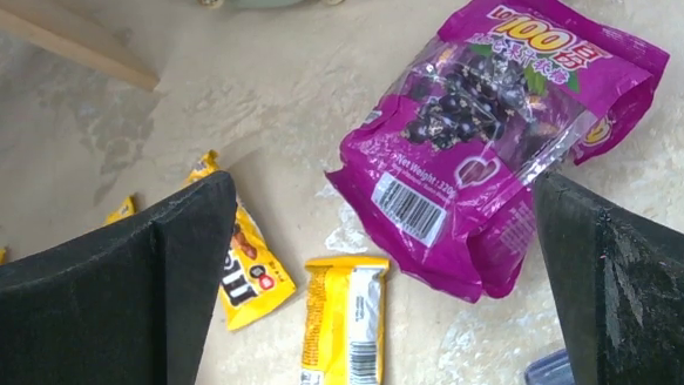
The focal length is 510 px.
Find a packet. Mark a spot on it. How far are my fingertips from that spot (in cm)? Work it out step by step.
Where the fingertips would meet: pixel (384, 182), depth ≈ 15.0 cm
Packet: pixel (344, 328), depth ≈ 33.4 cm
Forward = object depth − fingertip depth = 33.4 − 15.0 = 18.4 cm
Right of the fingertips ≈ -2.8 cm
Down from the fingertips ≈ 11.4 cm
Total distance = √(forward² + right² + down²) = √(18.4² + (-2.8)² + 11.4²) = 21.8 cm
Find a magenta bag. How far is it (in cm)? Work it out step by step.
Location: (523, 92)
Edge pixels: (394, 258), (578, 14)
Span in pixels = √((578 − 394)² + (258 − 14)²) = 306 px
True span ≈ 17.9 cm
Depth = focal length × true span ÷ span in pixels = 510 × 17.9 ÷ 306 = 29.8 cm
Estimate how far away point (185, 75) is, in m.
0.457
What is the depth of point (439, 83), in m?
0.306
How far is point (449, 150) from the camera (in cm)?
29.1
